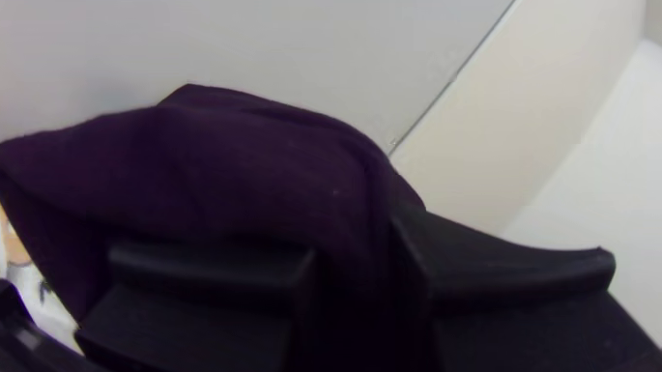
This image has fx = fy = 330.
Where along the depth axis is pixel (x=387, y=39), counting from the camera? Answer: About 40.5 centimeters.
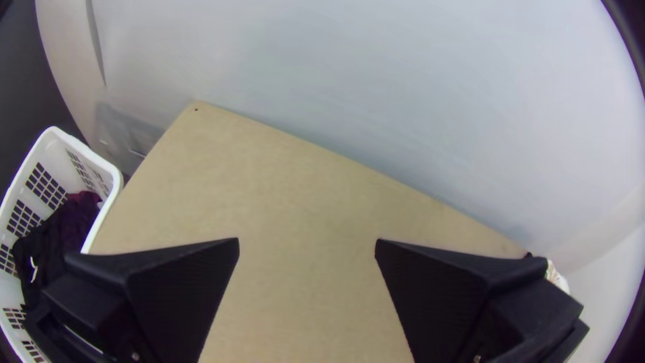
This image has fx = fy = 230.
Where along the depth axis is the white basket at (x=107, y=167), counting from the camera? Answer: About 32.1 centimeters.
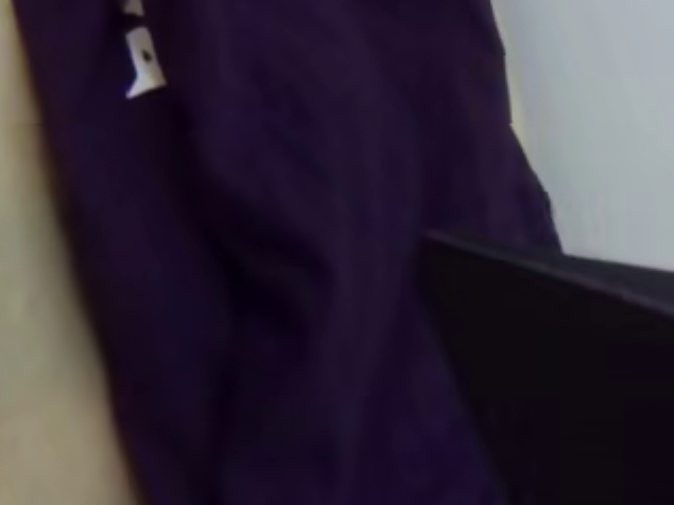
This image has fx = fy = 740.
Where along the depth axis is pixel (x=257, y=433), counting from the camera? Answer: About 18.8 centimeters.
